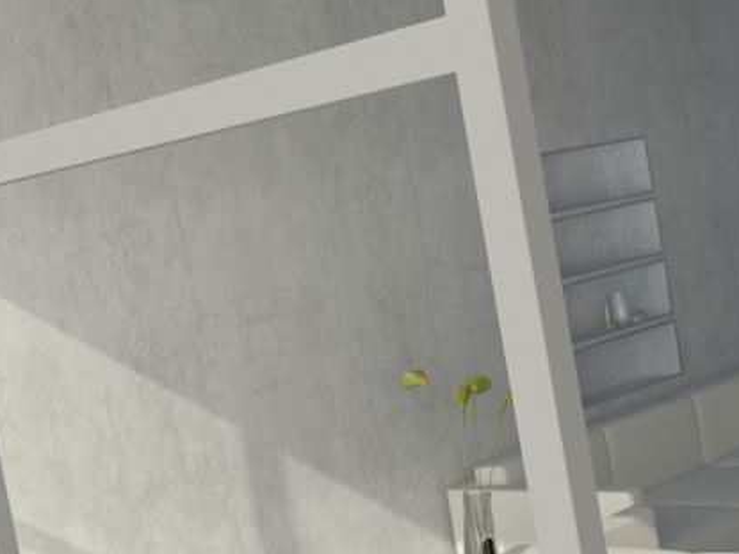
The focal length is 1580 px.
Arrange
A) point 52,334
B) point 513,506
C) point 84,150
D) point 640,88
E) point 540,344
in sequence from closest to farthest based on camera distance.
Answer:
point 540,344 < point 84,150 < point 52,334 < point 513,506 < point 640,88

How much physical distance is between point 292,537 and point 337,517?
19 cm

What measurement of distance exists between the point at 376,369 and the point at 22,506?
1380 millimetres

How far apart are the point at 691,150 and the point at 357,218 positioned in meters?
1.95

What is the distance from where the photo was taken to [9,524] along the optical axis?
2.15m

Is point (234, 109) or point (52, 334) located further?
point (52, 334)

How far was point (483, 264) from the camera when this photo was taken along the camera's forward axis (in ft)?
18.6

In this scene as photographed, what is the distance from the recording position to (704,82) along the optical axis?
669cm

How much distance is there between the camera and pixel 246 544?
15.9ft

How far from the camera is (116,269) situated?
461 centimetres

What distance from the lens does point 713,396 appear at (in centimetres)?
615

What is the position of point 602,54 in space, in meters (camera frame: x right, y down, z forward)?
(0.92, -0.88, 6.23)

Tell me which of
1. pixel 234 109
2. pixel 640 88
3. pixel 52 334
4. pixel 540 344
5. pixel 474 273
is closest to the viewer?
pixel 540 344

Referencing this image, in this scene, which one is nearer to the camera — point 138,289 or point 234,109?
point 234,109

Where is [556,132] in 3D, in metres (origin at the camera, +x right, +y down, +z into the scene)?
(0.71, -0.55, 6.00)

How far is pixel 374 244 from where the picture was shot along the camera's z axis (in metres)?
5.31

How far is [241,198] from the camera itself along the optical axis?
16.2ft

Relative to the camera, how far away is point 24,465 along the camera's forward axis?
14.3 ft

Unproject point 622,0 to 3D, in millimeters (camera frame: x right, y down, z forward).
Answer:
(1018, -1109, 6347)

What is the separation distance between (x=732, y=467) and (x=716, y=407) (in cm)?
32

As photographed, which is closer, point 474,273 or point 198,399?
point 198,399

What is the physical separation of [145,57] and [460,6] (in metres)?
3.48

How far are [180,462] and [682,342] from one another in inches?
101
